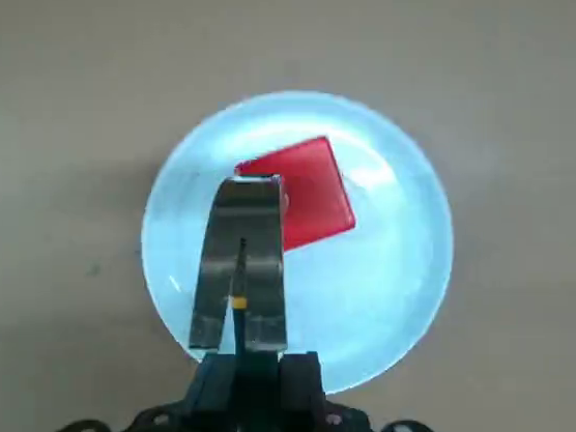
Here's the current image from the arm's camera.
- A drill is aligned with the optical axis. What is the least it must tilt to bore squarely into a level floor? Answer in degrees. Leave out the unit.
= 6
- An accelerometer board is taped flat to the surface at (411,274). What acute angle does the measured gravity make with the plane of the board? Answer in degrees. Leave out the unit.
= 76
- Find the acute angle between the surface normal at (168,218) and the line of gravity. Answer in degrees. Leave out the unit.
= 23
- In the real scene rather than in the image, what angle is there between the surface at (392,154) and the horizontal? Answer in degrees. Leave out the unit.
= 25
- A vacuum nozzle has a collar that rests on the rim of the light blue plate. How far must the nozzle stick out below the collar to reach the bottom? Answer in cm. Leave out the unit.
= 1.6
